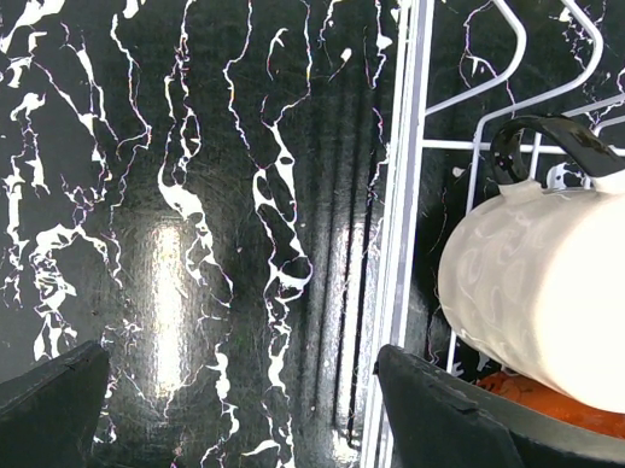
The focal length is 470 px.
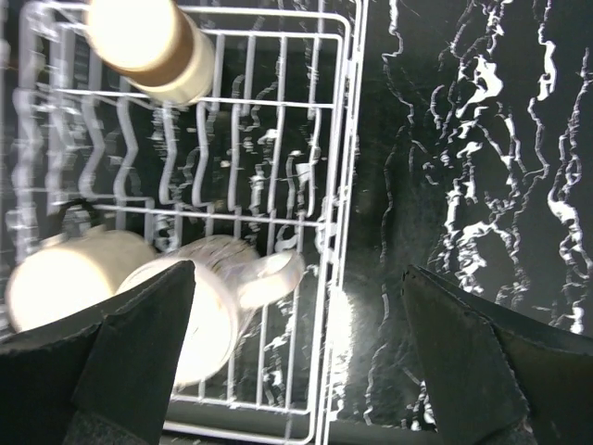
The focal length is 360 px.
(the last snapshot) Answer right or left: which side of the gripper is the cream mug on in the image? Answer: left
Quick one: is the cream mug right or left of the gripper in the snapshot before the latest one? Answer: right
